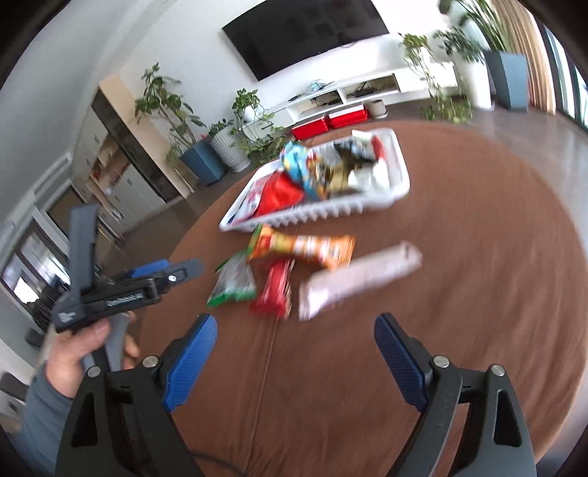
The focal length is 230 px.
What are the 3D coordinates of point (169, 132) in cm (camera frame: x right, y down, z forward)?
(-168.5, -164.6, 235.1)

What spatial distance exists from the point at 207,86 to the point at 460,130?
2604 mm

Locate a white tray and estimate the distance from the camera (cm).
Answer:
[367, 206], 23.1 cm

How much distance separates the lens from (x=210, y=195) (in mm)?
2344

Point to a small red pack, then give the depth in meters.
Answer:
[273,289], 0.210 meters

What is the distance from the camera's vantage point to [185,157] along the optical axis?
2270 millimetres

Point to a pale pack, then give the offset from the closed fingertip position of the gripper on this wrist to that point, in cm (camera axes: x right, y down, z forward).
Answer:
(358,277), offset (5.1, -1.8, 4.9)

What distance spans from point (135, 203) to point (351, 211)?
167.55 inches

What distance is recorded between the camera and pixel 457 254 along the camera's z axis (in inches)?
6.12

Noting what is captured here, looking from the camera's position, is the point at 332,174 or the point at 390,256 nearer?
the point at 390,256

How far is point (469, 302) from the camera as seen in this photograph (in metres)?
0.127

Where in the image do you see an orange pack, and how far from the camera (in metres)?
(305, 248), 0.207 metres

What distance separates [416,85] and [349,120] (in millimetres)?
725

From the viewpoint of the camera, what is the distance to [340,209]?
24.4 cm

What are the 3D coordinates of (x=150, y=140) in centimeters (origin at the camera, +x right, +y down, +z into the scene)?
(-198.0, -157.2, 233.0)

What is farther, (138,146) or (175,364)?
(138,146)

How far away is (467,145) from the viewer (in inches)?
9.13

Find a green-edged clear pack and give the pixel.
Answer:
(233,281)

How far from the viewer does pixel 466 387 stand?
0.174 feet

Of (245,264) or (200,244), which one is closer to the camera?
(245,264)

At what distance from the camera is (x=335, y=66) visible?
1.527 metres

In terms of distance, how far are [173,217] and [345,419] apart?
3.004 metres
